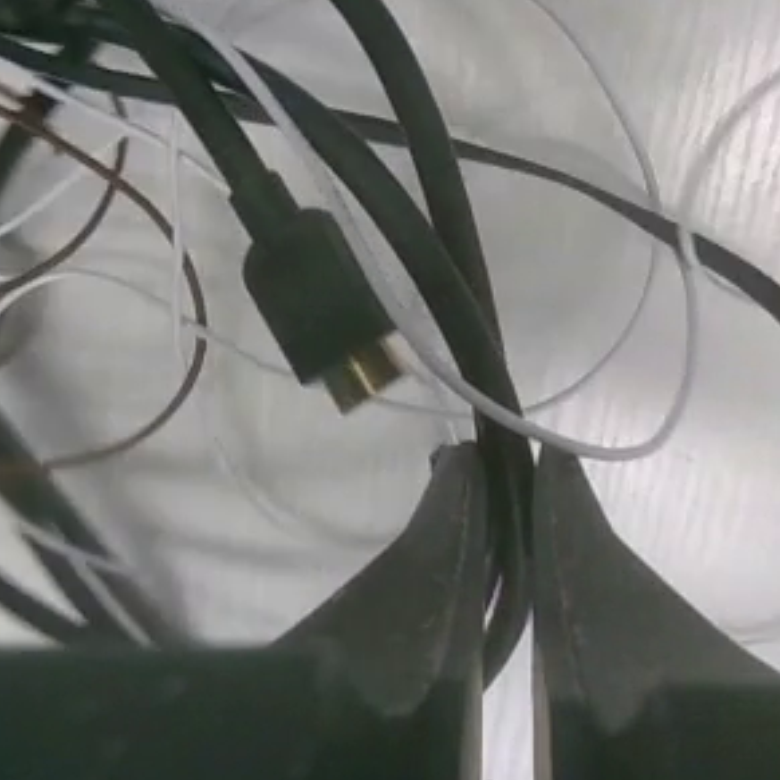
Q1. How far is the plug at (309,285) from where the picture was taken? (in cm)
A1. 13.4 centimeters

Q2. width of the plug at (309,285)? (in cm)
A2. 1.4 centimeters

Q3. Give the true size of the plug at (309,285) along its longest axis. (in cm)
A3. 2.5 centimeters

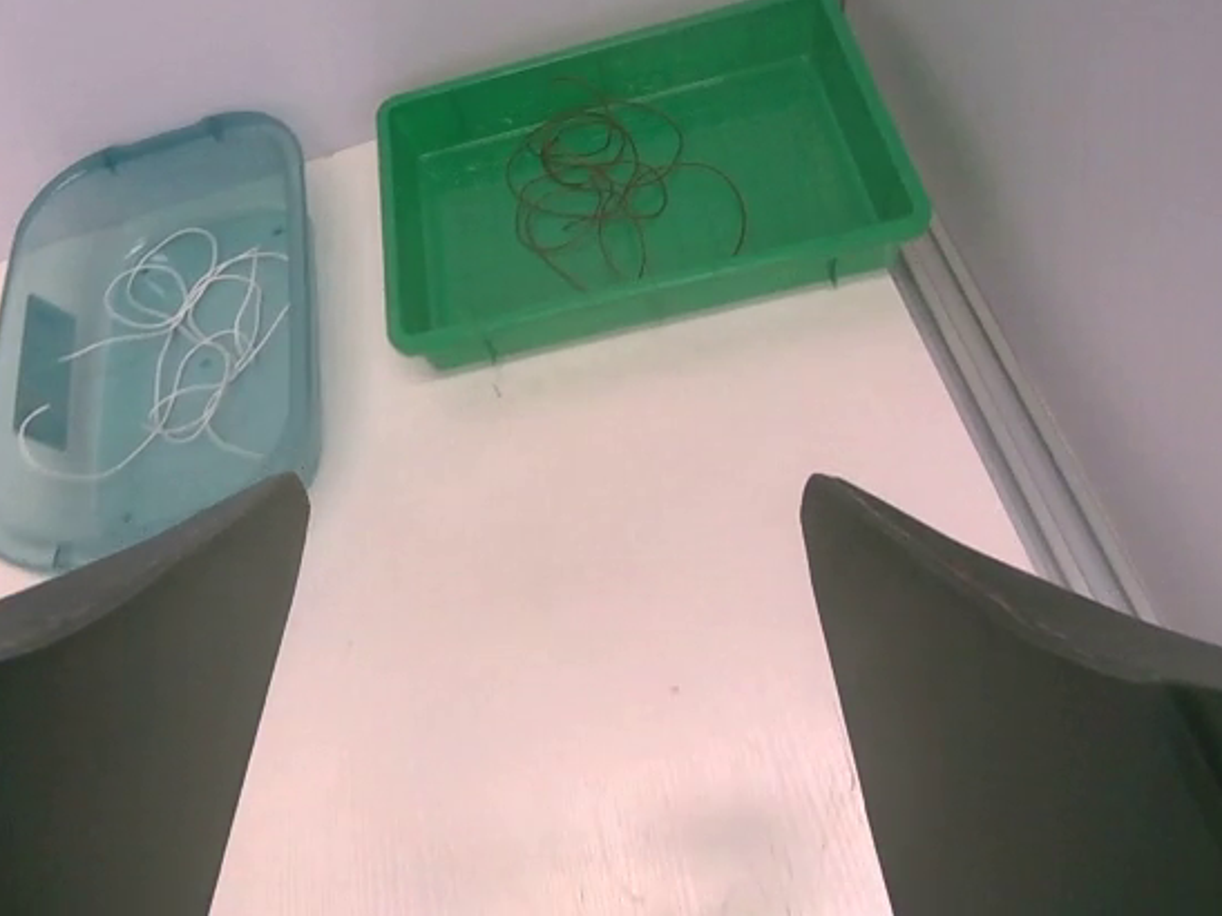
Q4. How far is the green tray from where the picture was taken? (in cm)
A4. 72.8 centimeters

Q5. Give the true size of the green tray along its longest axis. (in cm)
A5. 37.6 centimeters

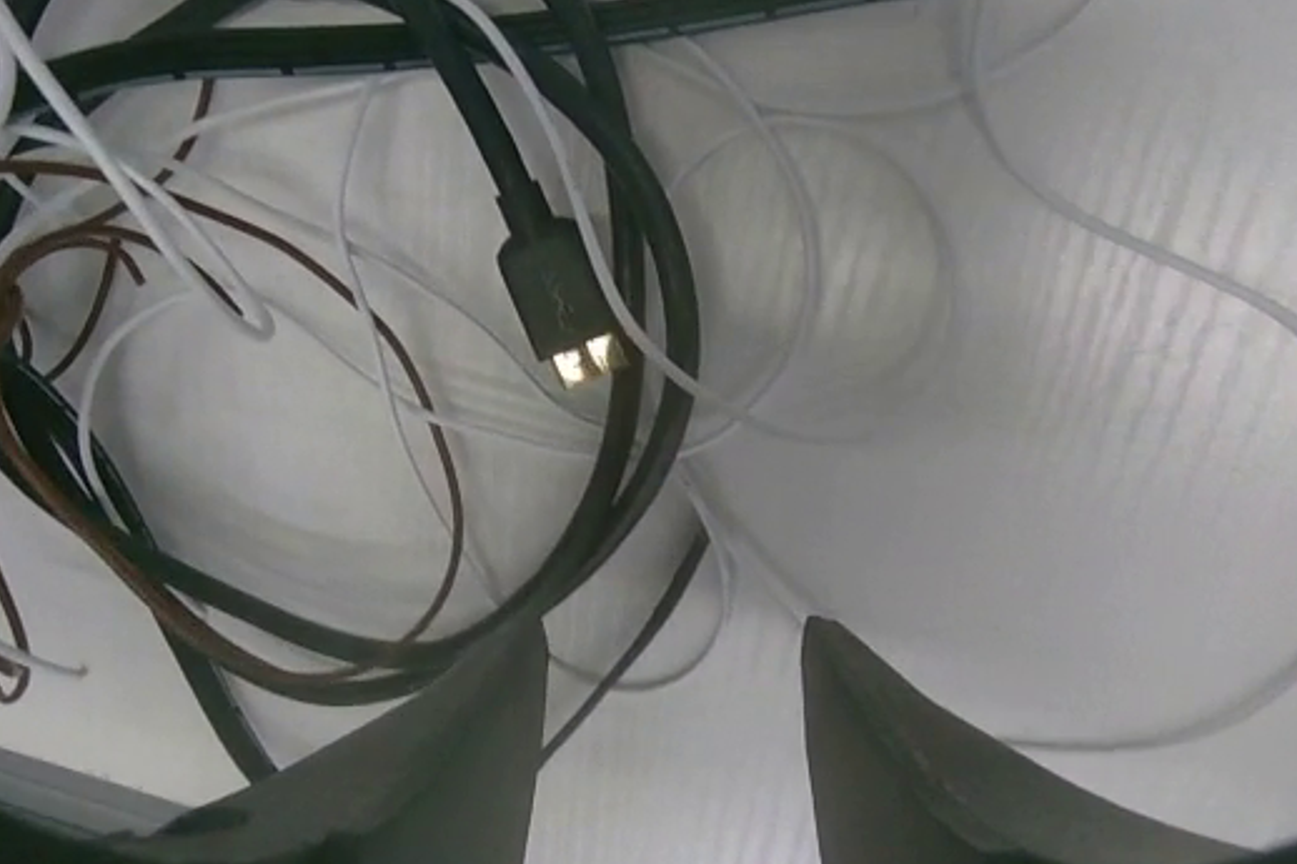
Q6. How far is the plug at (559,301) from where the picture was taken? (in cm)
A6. 16.1 centimeters

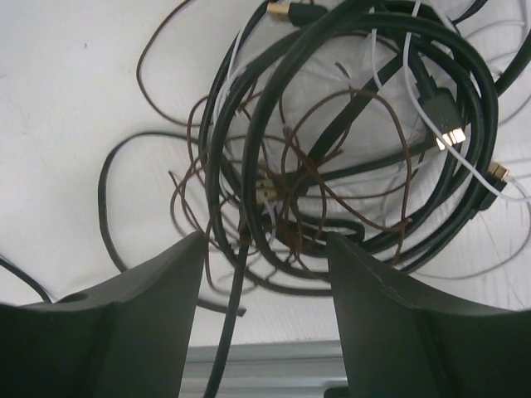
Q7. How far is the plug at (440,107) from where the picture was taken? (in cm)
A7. 16.4 centimeters

